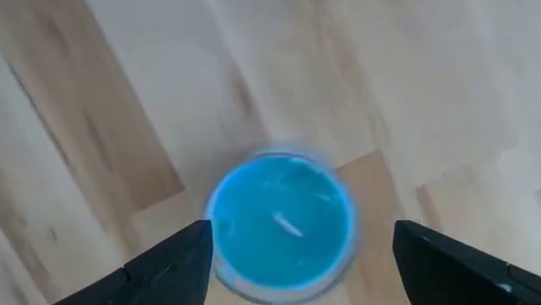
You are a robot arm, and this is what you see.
Taking depth into account, the surface at x=114, y=156 and the surface at x=181, y=156 are 0.030 m apart.
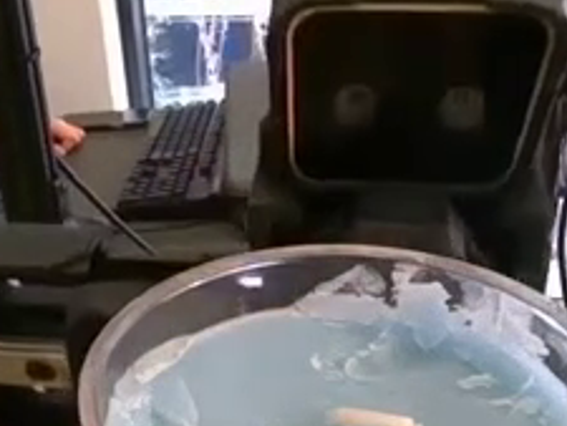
Taking depth into account, the surface at x=97, y=6 and the surface at x=515, y=381 are 3.301 m apart.
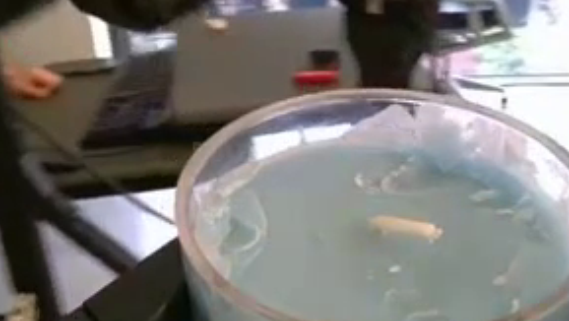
Taking depth into account, the surface at x=286, y=150 and the surface at x=424, y=298 are 0.031 m apart.
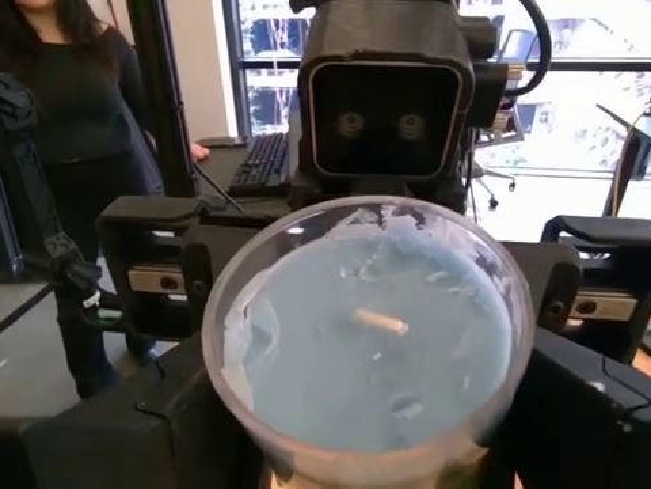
Taking depth into account, the surface at x=346, y=334 and the surface at x=510, y=189 are 3.502 m apart.
